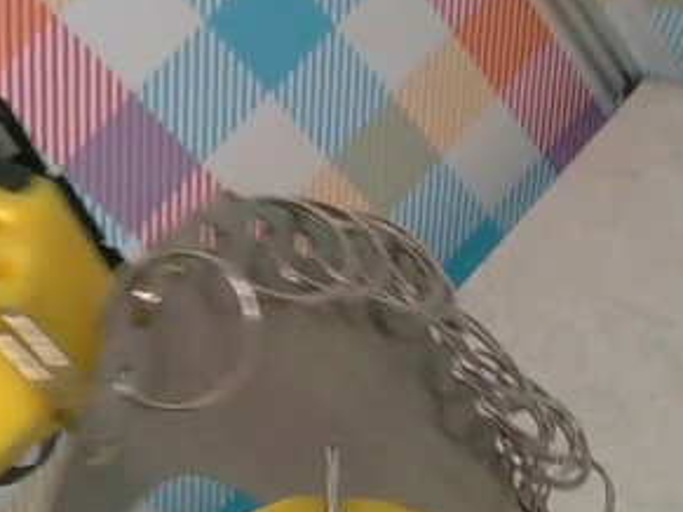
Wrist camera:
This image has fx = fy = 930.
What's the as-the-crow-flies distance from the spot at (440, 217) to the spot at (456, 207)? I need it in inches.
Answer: 0.8 inches
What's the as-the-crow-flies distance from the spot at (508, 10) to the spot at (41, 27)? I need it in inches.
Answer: 17.7 inches
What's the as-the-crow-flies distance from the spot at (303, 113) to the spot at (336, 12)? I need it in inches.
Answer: 3.8 inches
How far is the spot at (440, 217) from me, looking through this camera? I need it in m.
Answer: 0.933 meters
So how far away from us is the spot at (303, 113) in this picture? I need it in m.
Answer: 0.836 meters
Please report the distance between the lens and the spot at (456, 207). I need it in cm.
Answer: 93.8 centimeters
